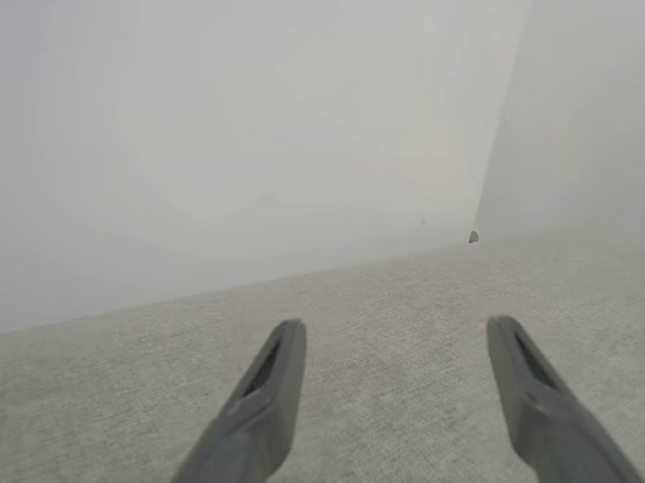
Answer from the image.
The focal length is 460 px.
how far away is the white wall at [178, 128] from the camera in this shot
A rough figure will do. Approximately 16 inches.
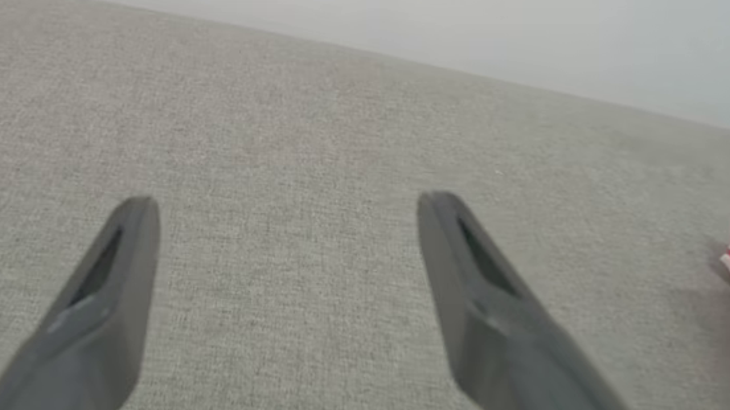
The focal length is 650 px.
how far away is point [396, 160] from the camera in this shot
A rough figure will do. Approximately 14 inches.
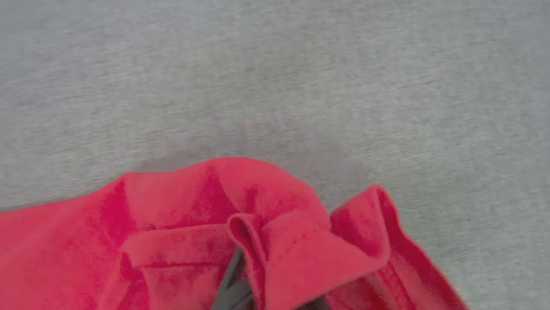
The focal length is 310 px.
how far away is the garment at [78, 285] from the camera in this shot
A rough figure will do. Approximately 6 inches.
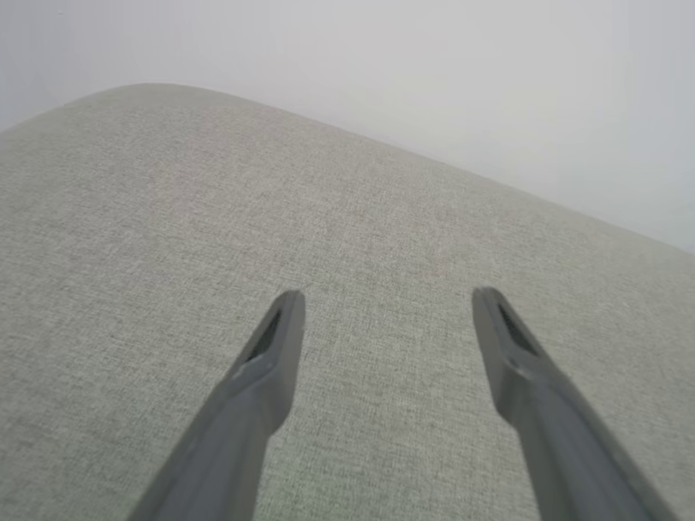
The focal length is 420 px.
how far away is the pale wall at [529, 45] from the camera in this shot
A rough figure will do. Approximately 18 inches.
